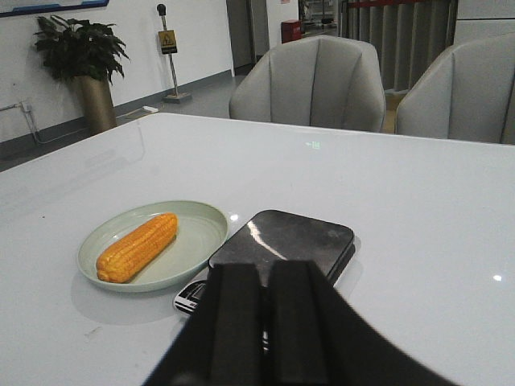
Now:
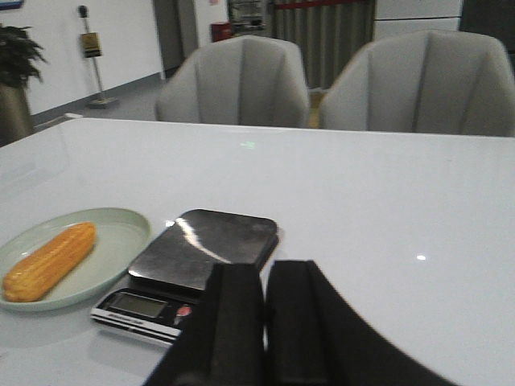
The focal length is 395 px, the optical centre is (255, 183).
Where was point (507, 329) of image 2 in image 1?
out of view
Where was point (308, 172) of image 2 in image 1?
[383, 179]
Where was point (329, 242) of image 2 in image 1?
[406, 254]
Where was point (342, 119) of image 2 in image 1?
[419, 124]
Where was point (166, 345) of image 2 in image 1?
hidden
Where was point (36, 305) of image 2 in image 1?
[126, 287]
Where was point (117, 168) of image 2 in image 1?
[194, 163]
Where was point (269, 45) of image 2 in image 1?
[345, 46]
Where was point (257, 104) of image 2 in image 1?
[329, 105]
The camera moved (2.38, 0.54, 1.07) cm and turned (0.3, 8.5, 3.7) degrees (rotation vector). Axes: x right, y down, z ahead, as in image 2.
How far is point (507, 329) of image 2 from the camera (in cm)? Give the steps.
Match in image 1: out of view, so can't triangulate
Estimated depth: about 36.8 cm
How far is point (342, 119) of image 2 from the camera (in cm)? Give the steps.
Match in image 1: (419, 124)
Lens distortion: small
Without the rotation = (419, 124) rotated by (-0.3, -8.5, -3.7) degrees = (350, 121)
Parallax in x = 350 - 342 = 8 px, too small to triangulate
Estimated depth: about 109.1 cm
